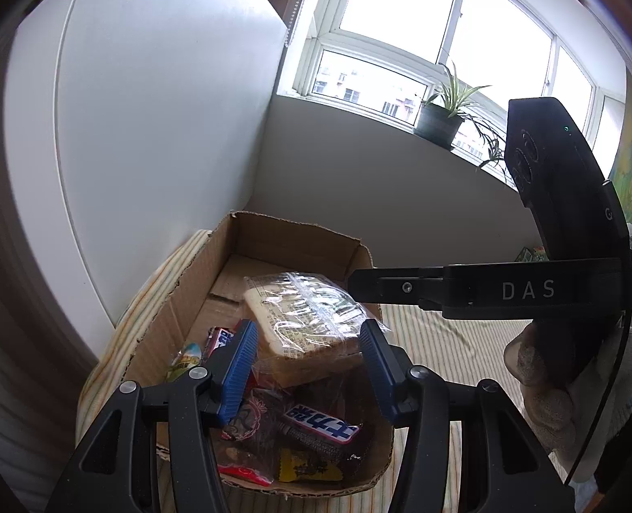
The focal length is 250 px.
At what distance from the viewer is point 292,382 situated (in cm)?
14.7

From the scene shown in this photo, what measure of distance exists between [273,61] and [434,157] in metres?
0.521

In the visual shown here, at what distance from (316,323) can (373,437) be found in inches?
3.60

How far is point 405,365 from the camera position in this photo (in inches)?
3.14

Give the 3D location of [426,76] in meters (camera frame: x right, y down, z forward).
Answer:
(0.636, -1.021, 1.033)

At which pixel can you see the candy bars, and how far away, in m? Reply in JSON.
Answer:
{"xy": [320, 427], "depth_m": 0.136}

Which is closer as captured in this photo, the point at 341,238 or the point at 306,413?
the point at 306,413

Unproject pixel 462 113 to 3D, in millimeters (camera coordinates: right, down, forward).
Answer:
(434, -423, 553)

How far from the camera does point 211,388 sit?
0.069m

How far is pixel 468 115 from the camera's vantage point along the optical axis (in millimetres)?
529

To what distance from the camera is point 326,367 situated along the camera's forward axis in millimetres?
153

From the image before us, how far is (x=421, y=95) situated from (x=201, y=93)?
56.13 inches

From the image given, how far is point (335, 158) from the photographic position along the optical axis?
671 millimetres

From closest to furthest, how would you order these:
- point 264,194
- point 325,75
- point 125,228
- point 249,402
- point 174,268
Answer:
point 249,402 → point 125,228 → point 174,268 → point 264,194 → point 325,75

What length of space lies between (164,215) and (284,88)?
25.39 inches

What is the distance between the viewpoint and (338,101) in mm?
1198

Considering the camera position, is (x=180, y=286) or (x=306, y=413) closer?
(x=306, y=413)

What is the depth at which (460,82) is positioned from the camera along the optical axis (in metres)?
1.049
